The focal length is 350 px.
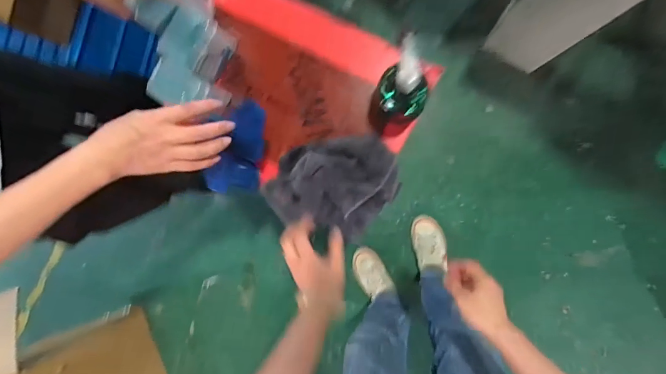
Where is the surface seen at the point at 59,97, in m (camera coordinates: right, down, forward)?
(-0.443, -0.144, 0.567)

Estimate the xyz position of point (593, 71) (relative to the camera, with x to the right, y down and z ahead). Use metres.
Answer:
(0.731, -0.324, 0.985)

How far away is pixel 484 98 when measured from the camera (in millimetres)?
1066

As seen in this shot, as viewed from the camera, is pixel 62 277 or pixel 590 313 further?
pixel 62 277

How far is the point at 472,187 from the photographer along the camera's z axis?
3.555ft

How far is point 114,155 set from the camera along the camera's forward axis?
14.51 inches

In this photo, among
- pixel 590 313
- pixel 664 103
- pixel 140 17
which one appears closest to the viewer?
pixel 140 17

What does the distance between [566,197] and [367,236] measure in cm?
59.4

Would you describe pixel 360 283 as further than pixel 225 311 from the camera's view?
No

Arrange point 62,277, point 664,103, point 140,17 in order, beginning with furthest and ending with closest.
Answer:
point 62,277, point 664,103, point 140,17

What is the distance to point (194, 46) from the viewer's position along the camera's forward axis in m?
0.511

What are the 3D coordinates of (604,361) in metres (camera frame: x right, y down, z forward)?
(0.817, 0.527, 1.056)

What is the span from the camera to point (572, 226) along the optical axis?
1006 mm

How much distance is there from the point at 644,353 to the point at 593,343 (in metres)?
0.138

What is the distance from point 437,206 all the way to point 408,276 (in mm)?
237

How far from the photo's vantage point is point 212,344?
125.0cm

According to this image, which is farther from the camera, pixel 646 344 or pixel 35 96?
pixel 646 344

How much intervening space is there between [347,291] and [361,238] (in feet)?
0.581

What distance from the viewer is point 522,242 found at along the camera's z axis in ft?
3.484

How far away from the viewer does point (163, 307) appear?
124.6cm

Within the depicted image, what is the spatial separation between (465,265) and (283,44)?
0.462 meters

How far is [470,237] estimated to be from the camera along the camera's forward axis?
1.096 m

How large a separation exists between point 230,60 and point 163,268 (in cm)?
90.9
